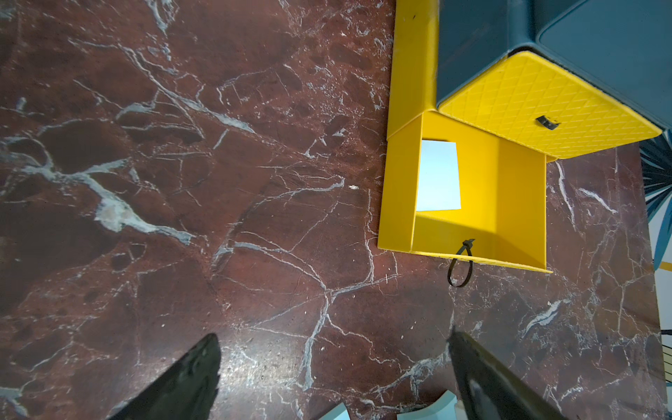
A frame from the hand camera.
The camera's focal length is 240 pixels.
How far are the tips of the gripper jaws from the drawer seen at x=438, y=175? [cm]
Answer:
23.6 centimetres.
